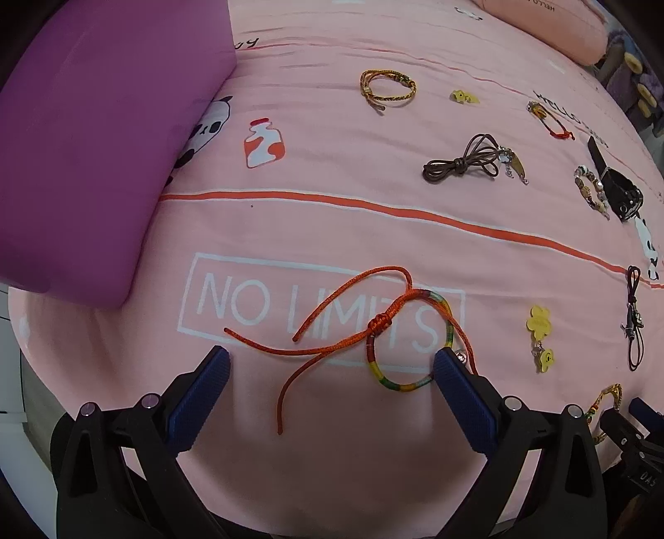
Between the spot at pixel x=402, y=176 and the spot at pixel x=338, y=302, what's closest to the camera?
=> the spot at pixel x=338, y=302
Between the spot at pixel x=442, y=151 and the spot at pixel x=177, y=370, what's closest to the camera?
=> the spot at pixel x=177, y=370
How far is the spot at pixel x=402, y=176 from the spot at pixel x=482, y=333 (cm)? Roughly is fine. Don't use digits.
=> ten centimetres
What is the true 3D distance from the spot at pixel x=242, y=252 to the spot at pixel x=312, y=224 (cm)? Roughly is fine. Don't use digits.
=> four centimetres
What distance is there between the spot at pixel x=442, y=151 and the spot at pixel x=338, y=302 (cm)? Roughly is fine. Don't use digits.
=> thirteen centimetres
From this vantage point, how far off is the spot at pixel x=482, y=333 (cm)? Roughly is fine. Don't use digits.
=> twelve centimetres
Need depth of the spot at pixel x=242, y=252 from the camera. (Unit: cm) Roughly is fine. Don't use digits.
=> thirteen centimetres
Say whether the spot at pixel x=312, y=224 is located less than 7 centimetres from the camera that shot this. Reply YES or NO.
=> NO
